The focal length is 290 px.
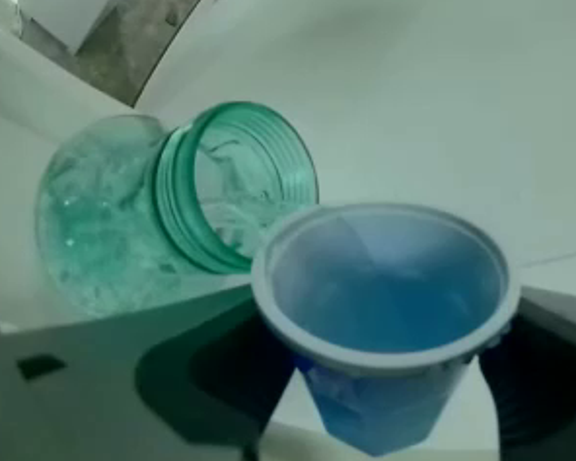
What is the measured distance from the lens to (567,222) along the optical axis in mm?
113

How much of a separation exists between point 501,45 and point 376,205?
7.40 inches

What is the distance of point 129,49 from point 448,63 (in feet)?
4.125

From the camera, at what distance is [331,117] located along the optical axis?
0.855 ft

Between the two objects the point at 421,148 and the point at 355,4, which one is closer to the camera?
the point at 421,148

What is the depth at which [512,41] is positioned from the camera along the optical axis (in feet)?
0.478

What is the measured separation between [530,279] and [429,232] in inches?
3.33

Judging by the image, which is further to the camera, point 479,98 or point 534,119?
point 479,98

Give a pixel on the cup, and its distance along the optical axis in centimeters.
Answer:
[380,308], 11.5 centimeters

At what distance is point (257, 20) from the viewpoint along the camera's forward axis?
19.87 inches

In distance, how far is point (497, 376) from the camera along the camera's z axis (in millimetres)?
76

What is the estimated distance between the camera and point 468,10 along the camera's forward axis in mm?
180

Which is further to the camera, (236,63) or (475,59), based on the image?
(236,63)

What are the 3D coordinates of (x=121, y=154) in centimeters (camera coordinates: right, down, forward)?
(-9.3, -3.6, 15.9)

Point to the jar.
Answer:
(172, 199)

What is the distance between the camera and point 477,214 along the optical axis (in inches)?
5.93

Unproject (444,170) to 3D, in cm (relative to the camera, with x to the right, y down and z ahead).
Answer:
(10.1, -3.6, 17.1)

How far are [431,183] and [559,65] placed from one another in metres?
0.128

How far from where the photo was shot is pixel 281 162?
132 millimetres
